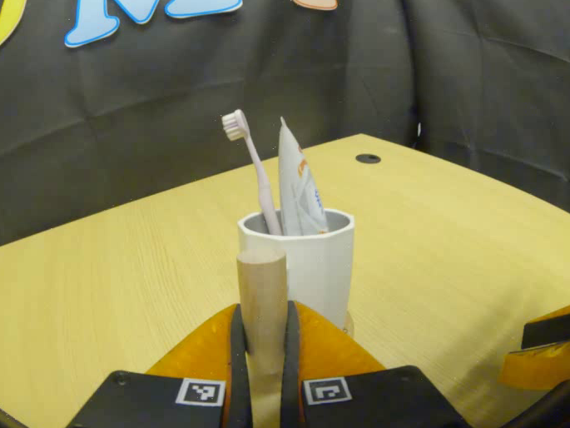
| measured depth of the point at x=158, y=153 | 55.6 centimeters |
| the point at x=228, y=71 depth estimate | 56.4 centimeters |
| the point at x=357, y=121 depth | 86.6 centimeters |
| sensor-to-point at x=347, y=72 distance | 76.6 centimeters |
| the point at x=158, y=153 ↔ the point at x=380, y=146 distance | 61.8 centimeters |
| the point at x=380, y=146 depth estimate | 73.9 centimeters |
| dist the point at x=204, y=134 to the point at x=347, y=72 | 55.1 centimeters |
